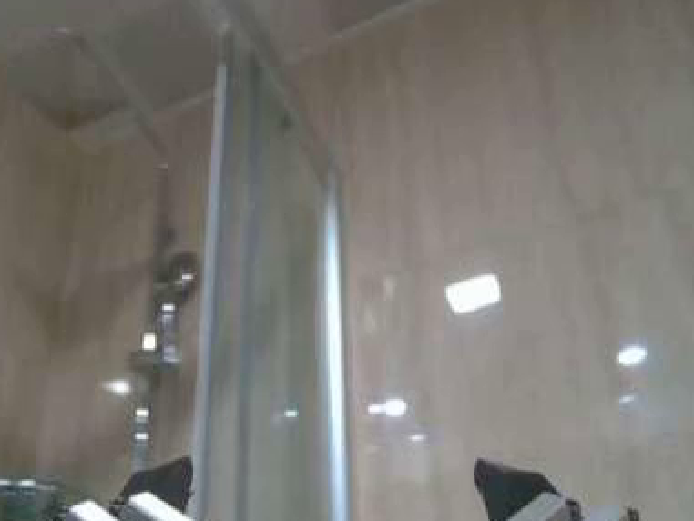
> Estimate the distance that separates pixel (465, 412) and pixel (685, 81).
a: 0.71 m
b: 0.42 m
a
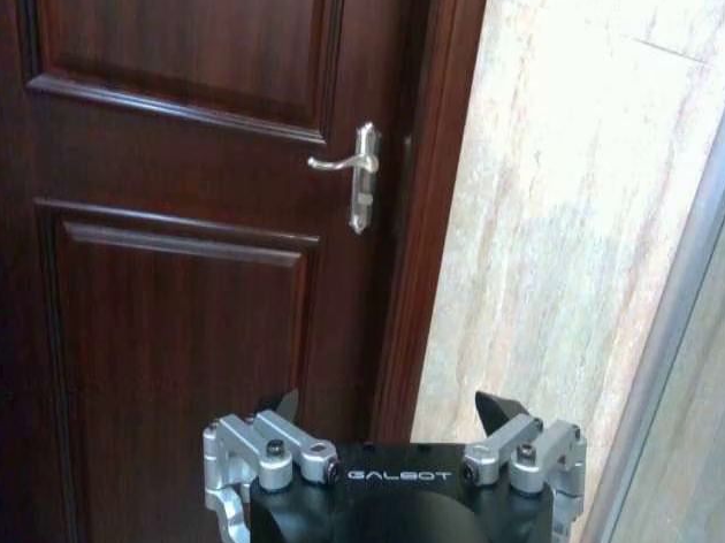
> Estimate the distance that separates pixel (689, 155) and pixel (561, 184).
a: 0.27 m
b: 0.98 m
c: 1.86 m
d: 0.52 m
a
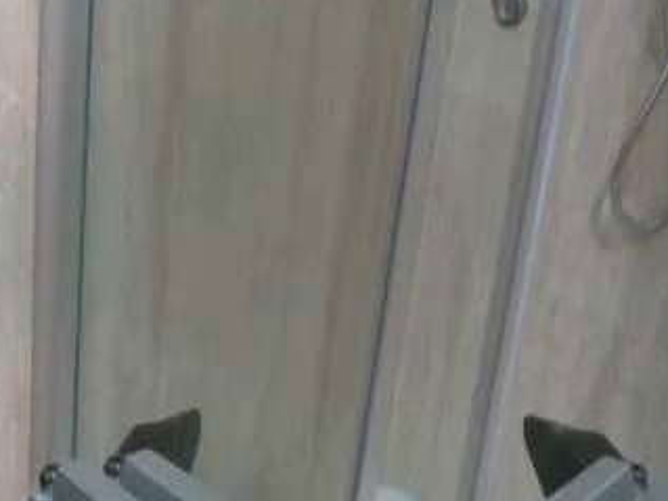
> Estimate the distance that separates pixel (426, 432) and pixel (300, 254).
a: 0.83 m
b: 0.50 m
b
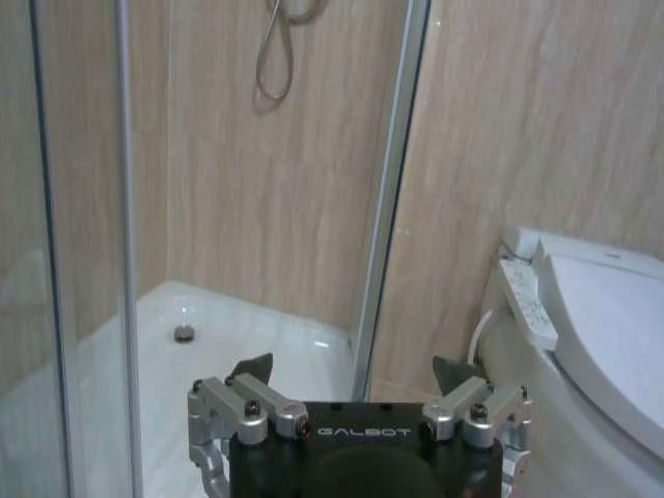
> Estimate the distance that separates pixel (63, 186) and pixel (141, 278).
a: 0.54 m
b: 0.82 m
b
